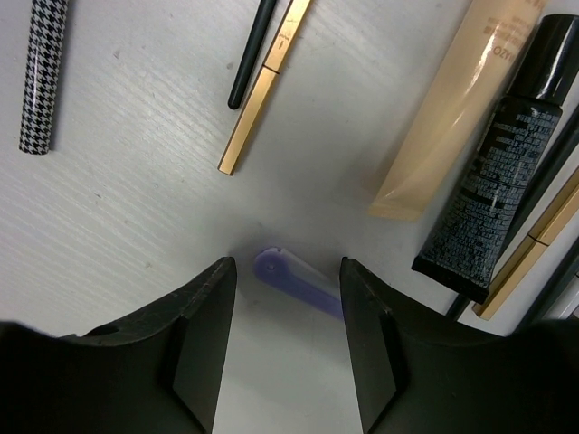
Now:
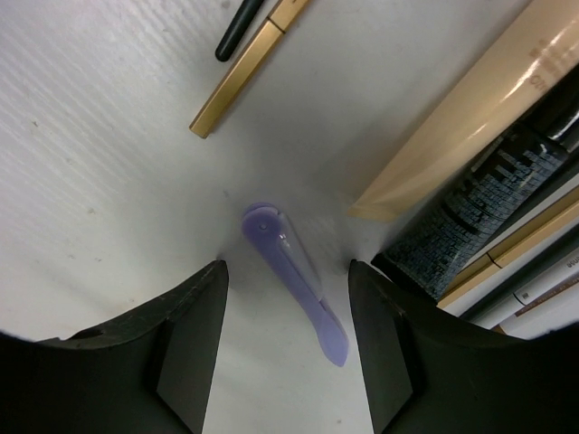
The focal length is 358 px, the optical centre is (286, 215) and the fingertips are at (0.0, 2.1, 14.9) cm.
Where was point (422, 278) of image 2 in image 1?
[464, 269]
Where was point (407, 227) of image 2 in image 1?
[437, 223]
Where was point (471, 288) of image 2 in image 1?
[525, 274]
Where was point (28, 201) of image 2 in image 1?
[97, 266]
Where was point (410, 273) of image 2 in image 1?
[451, 267]
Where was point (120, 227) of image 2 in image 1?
[174, 276]
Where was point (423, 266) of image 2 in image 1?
[461, 254]
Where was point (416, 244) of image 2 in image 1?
[447, 234]
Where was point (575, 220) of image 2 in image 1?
out of view
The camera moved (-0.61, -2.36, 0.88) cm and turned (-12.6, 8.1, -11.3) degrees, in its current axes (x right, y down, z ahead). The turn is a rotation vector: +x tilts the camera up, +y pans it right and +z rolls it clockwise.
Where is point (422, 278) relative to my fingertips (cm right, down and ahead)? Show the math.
In image 1: (464, 269)
Lens distortion: small
Without the rotation = (464, 269) rotated by (12.6, -8.1, 11.3) degrees = (397, 216)
Shift in y = 216 − 278 = -62 px
Pixels from centre = 216 − 215 = 1 px
Depth = (focal length × move down − pixels from centre × move ahead) / shift = (358 × (-2.36) − 1 × 0.88) / (-62) = (-844.88 − 0.88) / (-62) = -845.76 / (-62) = 13.6 cm
Right of the camera = (x − centre x) × depth / focal length = (422 − 286) × 13.6 / 358 = 5.2 cm
Down from the camera = (y − centre y) × depth / focal length = (278 − 215) × 13.6 / 358 = 2.4 cm
From the fingertips = (right, down, depth) − fingertips = (5.2, 2.4, 13.6) − (0.0, 2.1, 14.9) = (5.2, 0.3, -1.3) cm
Between the fingers? no
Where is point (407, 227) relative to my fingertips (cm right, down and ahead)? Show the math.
In image 1: (437, 223)
Lens distortion: small
Without the rotation = (437, 223) rotated by (12.6, -8.1, 11.3) degrees = (385, 169)
Shift in y = 169 − 227 = -58 px
Pixels from centre = 169 − 215 = -46 px
Depth = (focal length × move down − pixels from centre × move ahead) / shift = (358 × (-2.36) − (-46) × 0.88) / (-58) = (-844.88 − (-40.48)) / (-58) = -804.4 / (-58) = 13.9 cm
Right of the camera = (x − centre x) × depth / focal length = (407 − 286) × 13.9 / 358 = 4.7 cm
Down from the camera = (y − centre y) × depth / focal length = (227 − 215) × 13.9 / 358 = 0.5 cm
From the fingertips = (right, down, depth) − fingertips = (4.7, 0.5, 13.9) − (0.0, 2.1, 14.9) = (4.7, -1.6, -1.0) cm
Between the fingers? maybe
